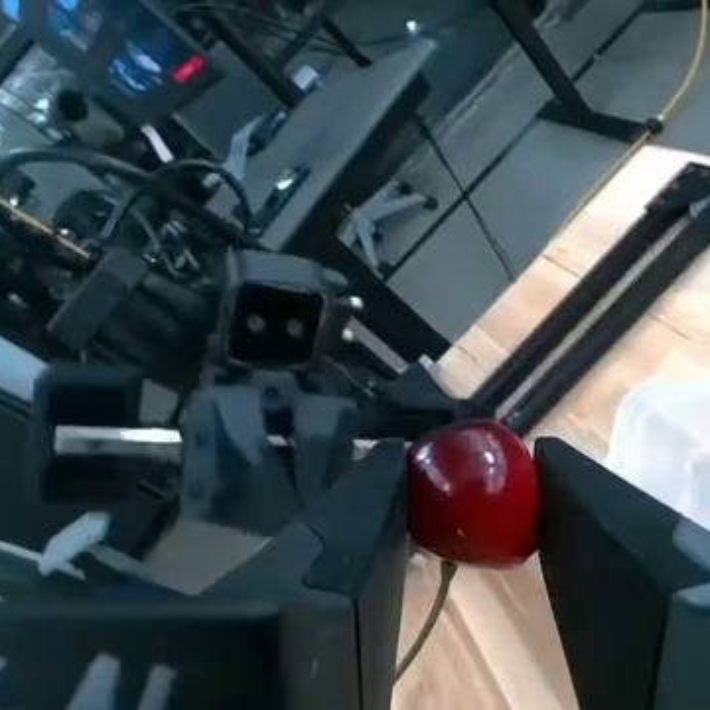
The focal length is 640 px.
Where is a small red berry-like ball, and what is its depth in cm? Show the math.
Pixel: (468, 492)
Opposite edges: (472, 421), (472, 563)
Size in pixels = 563 − 421 = 142 px
Physical size ≈ 2.2 cm
Distance = focal length × physical size / size in pixels = 640 × 2.2 / 142 = 9.9 cm
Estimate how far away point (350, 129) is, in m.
1.035
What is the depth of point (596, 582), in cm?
7.4
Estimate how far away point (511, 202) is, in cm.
258.8
